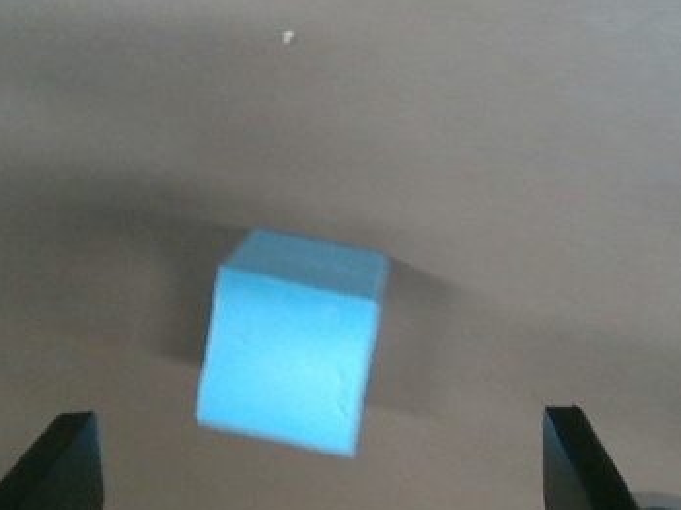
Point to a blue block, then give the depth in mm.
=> column 290, row 343, 271 millimetres
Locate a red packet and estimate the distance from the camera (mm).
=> Not in view
